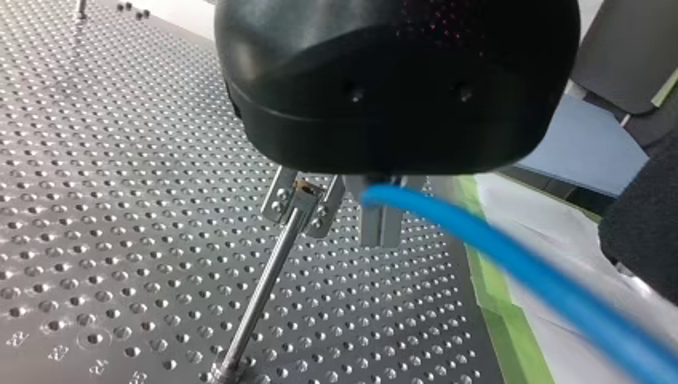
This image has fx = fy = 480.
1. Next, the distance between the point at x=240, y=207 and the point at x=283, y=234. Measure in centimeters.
About 19.8 centimeters
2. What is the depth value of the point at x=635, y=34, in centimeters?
About 121.4 centimeters
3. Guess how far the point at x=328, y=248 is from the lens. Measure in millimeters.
About 415 millimeters
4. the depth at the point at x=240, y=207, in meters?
About 0.414 meters
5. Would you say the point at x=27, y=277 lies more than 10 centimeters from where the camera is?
Yes
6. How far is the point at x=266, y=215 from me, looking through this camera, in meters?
About 0.219 meters
